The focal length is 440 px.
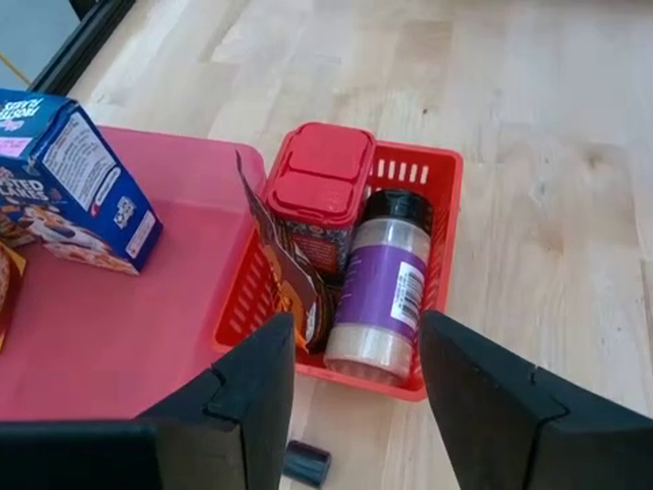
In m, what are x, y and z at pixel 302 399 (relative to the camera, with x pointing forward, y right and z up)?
(0.260, -0.014, -0.092)

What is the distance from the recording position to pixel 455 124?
36.1 centimetres

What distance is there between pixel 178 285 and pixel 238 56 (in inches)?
9.51

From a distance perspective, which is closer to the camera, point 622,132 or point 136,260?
point 136,260

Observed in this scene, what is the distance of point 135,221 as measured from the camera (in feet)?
0.938

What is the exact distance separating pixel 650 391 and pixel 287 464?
0.207 meters

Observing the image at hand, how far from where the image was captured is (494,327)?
10.83 inches

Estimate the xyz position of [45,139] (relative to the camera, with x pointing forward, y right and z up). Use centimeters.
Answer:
(21.2, -13.9, 5.2)

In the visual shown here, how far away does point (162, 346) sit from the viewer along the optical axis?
28.2 centimetres

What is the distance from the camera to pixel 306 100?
38.6 cm

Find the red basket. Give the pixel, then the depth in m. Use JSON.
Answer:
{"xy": [419, 177], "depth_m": 0.286}

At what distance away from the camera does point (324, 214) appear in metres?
0.224

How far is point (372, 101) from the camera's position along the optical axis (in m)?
0.380

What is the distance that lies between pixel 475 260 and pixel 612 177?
4.96 inches

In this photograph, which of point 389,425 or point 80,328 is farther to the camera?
point 80,328

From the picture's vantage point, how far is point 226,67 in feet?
1.363

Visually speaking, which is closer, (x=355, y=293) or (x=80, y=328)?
(x=355, y=293)

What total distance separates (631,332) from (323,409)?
0.626 feet
